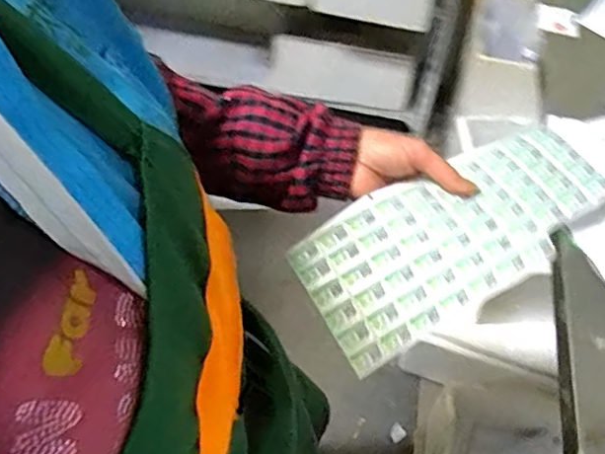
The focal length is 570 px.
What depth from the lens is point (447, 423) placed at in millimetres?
1033

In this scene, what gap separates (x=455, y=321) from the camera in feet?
3.84

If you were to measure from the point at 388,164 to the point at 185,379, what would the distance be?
27.2 cm

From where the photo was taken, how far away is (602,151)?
55.5cm

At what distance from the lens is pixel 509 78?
1.29 metres

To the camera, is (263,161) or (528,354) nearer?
(263,161)

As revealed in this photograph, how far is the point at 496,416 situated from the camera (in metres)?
1.18

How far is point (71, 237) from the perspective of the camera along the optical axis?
240mm

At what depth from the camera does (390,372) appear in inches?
55.89

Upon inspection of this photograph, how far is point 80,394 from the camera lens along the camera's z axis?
0.24 metres

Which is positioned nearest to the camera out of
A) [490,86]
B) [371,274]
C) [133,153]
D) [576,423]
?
[133,153]

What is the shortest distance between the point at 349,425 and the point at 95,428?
1.25 m

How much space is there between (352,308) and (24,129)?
292 mm

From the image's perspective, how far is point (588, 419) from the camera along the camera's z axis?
389 mm

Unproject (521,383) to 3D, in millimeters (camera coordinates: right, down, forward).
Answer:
(459, 329, 1124)

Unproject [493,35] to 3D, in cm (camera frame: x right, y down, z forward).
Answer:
(52.1, -52.2, 149.7)

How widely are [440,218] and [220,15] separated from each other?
1533 mm

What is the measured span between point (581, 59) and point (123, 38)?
0.57 m

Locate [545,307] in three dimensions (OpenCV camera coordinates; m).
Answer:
(0.475, 0.158, 1.050)

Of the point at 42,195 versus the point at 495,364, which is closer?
the point at 42,195

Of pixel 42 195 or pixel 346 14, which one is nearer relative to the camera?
pixel 42 195

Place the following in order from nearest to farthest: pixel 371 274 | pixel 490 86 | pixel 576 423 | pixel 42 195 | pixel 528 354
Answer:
pixel 42 195 < pixel 576 423 < pixel 371 274 < pixel 528 354 < pixel 490 86

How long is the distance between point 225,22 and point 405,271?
5.114 feet
